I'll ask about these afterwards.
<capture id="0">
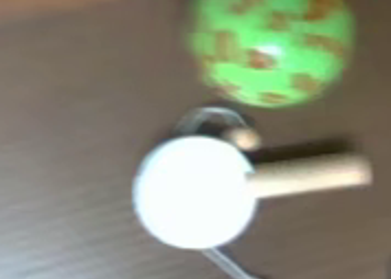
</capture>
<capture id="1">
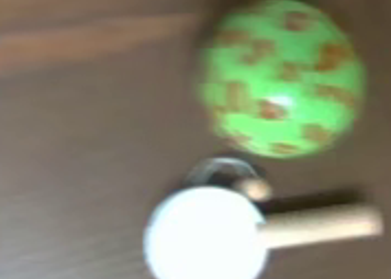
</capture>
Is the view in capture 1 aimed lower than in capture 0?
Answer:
No
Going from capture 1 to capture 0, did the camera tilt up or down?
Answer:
Down
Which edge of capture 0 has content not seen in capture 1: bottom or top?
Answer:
Bottom
